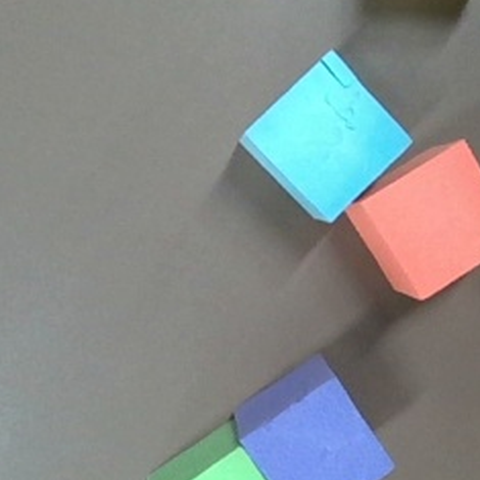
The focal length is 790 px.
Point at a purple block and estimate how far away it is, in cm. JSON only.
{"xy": [303, 434], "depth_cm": 40.1}
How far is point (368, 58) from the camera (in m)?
0.448
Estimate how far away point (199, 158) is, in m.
0.441
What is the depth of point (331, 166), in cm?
39.2
